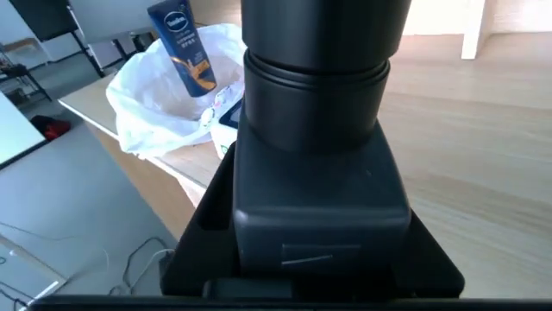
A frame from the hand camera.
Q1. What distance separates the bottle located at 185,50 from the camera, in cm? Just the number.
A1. 49.0

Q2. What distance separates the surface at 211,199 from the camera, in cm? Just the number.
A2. 8.6

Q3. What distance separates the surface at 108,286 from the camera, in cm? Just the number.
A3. 144.7

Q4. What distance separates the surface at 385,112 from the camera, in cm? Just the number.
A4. 38.9

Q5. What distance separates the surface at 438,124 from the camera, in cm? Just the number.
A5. 34.0

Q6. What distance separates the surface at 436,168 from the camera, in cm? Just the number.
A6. 28.5

